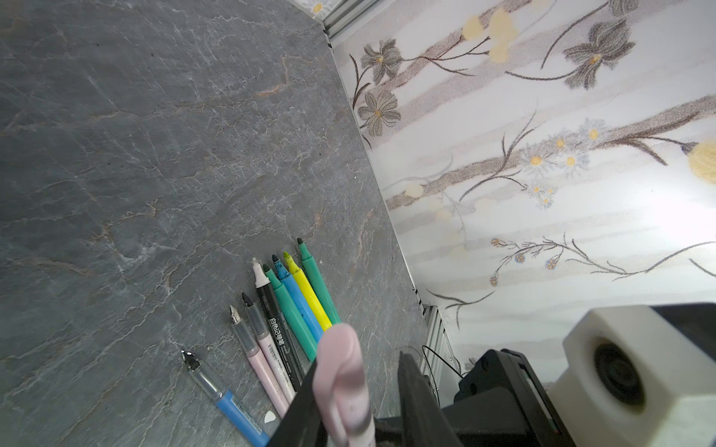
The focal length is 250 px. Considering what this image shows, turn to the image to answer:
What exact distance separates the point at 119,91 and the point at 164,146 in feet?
0.142

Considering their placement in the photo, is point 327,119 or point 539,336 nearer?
point 327,119

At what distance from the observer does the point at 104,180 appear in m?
0.170

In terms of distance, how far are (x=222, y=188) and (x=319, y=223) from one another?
0.141 metres

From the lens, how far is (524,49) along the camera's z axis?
48.3 cm

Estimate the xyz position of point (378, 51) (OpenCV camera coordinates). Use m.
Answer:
(0.028, -0.370, 0.583)

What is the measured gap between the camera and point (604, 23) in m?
0.433

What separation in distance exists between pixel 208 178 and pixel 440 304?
0.649 meters

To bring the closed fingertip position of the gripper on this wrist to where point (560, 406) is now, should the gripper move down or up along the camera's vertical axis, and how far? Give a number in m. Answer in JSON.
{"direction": "down", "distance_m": 0.039}

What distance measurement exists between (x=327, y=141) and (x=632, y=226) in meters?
0.618

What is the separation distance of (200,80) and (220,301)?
8.04 inches

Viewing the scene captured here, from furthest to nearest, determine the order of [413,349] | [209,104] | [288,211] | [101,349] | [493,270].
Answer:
1. [493,270]
2. [413,349]
3. [288,211]
4. [209,104]
5. [101,349]

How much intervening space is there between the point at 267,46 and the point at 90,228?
31.0cm

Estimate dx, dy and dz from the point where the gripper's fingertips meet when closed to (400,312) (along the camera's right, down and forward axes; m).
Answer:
(0.071, 0.126, 0.420)

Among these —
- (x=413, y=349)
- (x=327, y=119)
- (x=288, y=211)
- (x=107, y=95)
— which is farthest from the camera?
(x=413, y=349)

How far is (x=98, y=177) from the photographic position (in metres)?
0.168

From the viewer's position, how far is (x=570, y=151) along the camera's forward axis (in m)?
0.501

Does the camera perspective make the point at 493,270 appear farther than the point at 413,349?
Yes

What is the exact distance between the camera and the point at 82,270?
5.96 inches

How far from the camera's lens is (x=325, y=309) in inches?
12.05

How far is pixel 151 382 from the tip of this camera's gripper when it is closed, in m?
0.166

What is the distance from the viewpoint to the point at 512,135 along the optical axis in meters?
0.530

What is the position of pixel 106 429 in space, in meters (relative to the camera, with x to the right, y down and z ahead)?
(-0.150, 0.112, 0.144)

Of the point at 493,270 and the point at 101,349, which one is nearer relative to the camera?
the point at 101,349

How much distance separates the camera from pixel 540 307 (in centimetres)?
61.0

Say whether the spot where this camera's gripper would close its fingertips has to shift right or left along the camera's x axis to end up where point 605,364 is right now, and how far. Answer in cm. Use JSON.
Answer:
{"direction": "right", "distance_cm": 8.6}

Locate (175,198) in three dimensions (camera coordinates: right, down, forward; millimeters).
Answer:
(-157, -17, 205)
